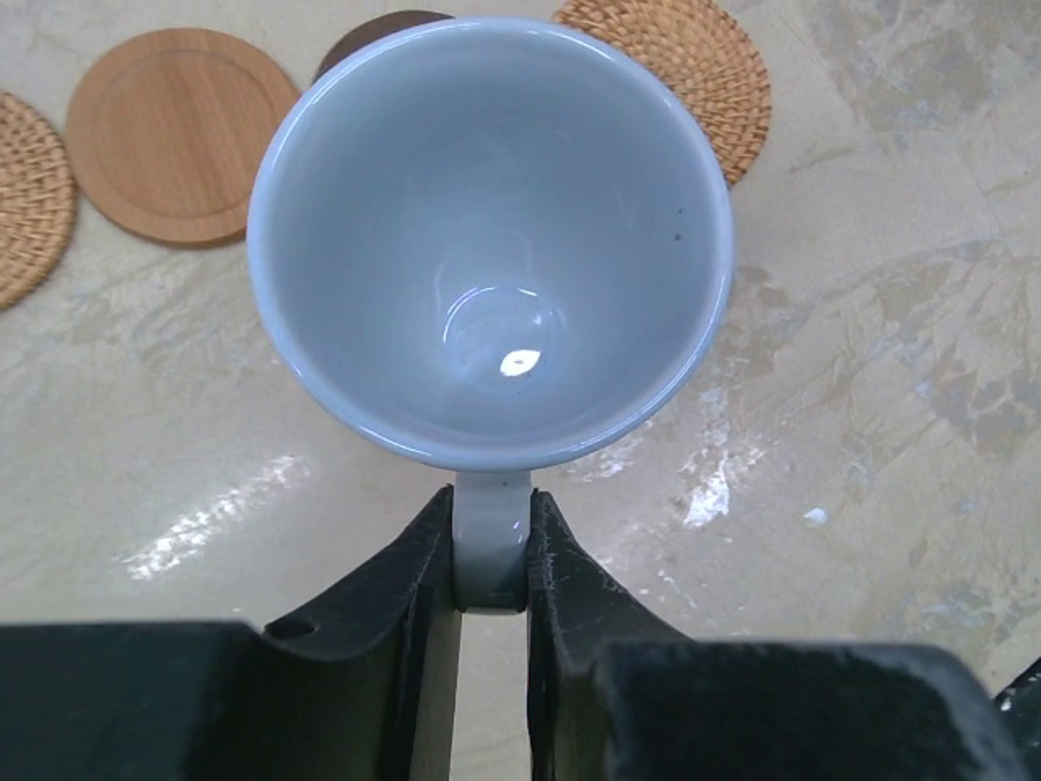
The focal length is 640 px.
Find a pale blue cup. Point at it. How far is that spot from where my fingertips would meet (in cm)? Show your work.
Where the fingertips would meet: at (495, 500), depth ≈ 14.8 cm
Pale blue cup: at (488, 244), depth ≈ 15.3 cm
Ahead = object depth - fingertip depth = 15.3 - 14.8 = 0.5 cm
Right of the fingertips ≈ -0.2 cm
Down from the fingertips ≈ -6.1 cm
Total distance = √(ahead² + right² + down²) = √(0.5² + (-0.2)² + (-6.1)²) = 6.1 cm
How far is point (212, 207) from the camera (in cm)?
24.5
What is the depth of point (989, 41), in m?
0.30
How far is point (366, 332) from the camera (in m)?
0.13
